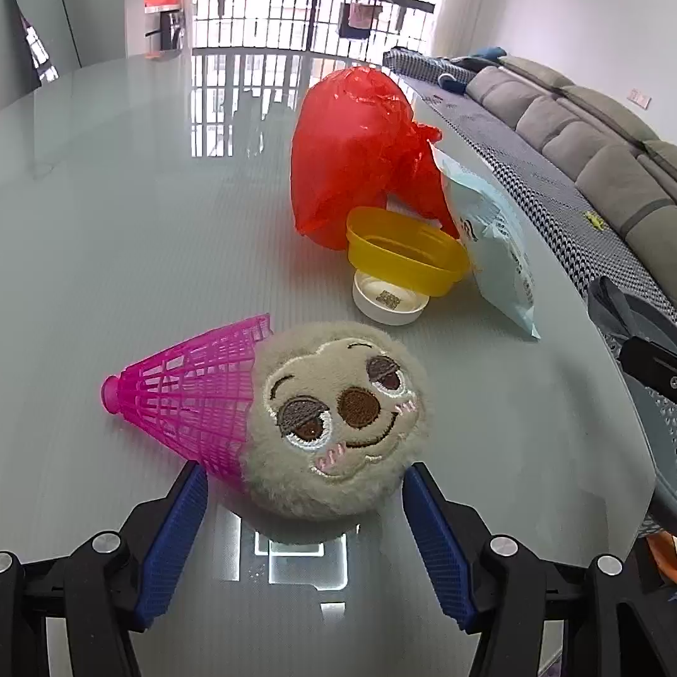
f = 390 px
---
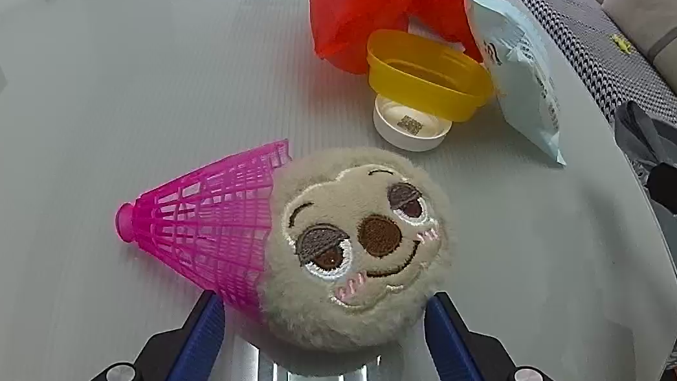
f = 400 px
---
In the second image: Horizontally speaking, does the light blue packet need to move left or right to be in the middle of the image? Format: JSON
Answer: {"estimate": "left"}
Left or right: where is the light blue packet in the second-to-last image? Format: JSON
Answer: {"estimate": "right"}
